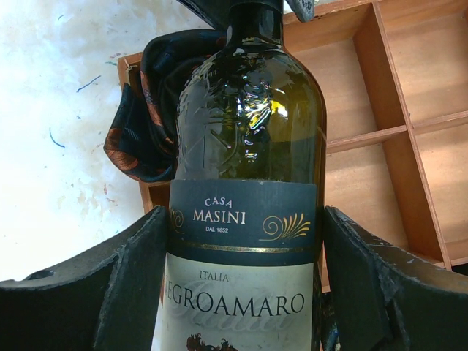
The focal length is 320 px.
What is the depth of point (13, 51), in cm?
27.2
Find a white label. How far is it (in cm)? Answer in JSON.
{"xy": [238, 307], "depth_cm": 11.3}
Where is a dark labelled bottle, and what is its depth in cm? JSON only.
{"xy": [243, 287], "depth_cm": 11.3}
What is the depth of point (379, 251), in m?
0.093
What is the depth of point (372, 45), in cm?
21.0
